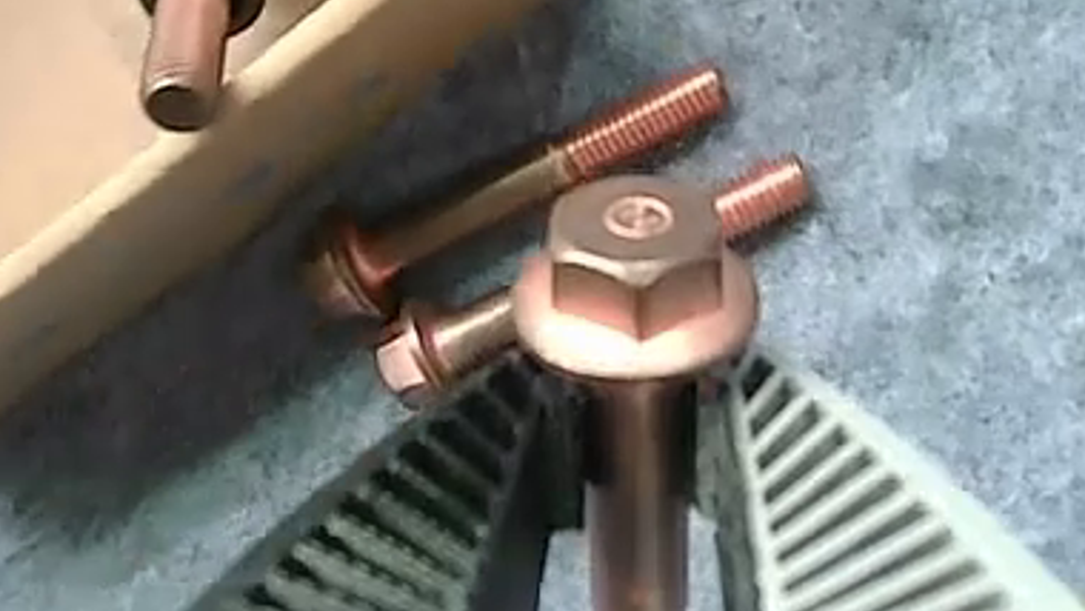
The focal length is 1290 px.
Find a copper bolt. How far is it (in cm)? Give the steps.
Location: (355, 264)
Edge pixels: (313, 291), (722, 114)
Size in pixels = sqrt((722 - 313)^2 + (291 - 114)^2) = 446 px
Real size: about 7.2 cm
Distance = focal length * real size / size in pixels = 1290 * 7.2 / 446 = 20.8 cm
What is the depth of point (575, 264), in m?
0.110
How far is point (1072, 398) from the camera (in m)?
0.200
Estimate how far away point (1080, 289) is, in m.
0.200
